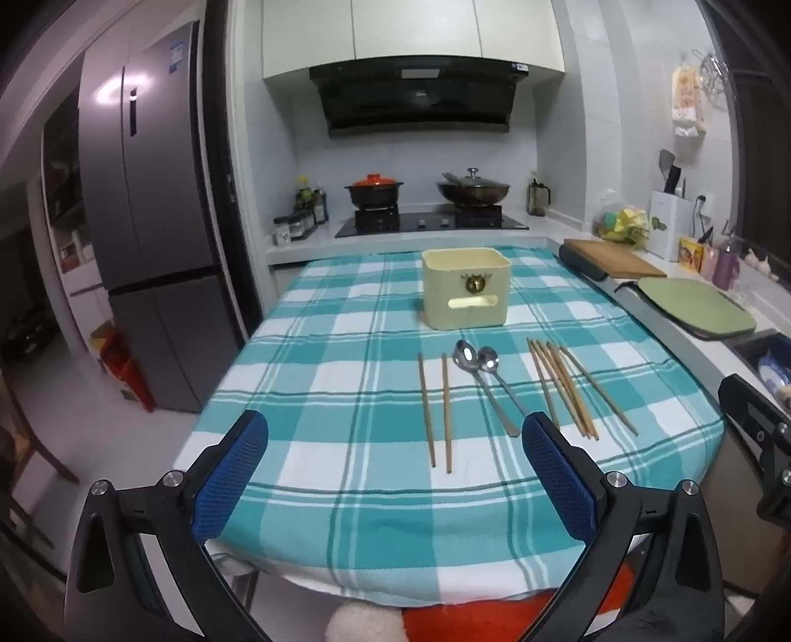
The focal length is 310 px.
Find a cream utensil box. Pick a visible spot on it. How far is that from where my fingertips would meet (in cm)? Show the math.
Where the fingertips would meet: pixel (392, 406), depth: about 13.1 cm
Cream utensil box: pixel (465, 284), depth: about 53.1 cm
Forward = object depth - fingertip depth = 53.1 - 13.1 = 40.0 cm
Right of the fingertips: about 13.0 cm
Down from the fingertips: about -11.1 cm
Distance = sqrt(forward^2 + right^2 + down^2) = sqrt(40.0^2 + 13.0^2 + (-11.1)^2) = 43.5 cm
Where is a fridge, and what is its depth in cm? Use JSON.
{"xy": [157, 244], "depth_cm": 92.7}
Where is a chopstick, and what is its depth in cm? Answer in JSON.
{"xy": [426, 415], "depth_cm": 39.0}
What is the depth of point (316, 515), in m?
0.27
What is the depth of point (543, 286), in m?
0.73
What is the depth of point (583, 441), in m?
0.31
